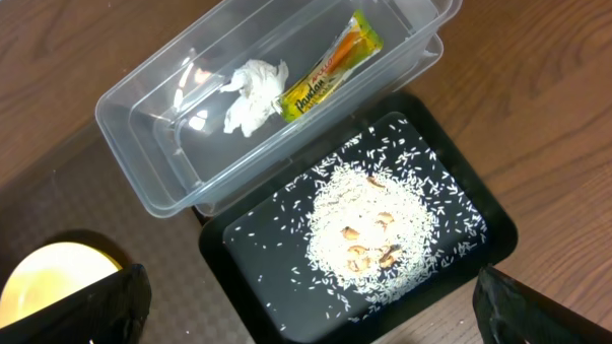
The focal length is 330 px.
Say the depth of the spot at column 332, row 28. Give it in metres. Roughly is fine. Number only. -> 0.37
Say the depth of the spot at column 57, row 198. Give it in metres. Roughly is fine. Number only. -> 0.42
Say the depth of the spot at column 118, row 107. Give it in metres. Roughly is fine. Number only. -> 0.31
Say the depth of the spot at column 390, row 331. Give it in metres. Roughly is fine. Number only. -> 0.34
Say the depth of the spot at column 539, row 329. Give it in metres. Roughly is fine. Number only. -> 0.07
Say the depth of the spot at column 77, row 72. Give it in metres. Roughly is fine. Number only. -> 0.43
